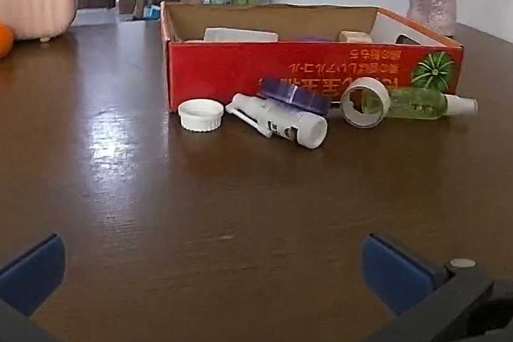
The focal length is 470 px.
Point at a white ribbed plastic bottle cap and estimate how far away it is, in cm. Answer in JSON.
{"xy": [198, 115], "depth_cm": 42.3}
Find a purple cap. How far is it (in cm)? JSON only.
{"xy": [271, 87], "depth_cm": 41.1}
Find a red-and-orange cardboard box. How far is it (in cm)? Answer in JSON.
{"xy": [309, 56], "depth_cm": 44.4}
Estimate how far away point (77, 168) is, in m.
0.35
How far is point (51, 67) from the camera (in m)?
0.59
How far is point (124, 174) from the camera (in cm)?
34.9
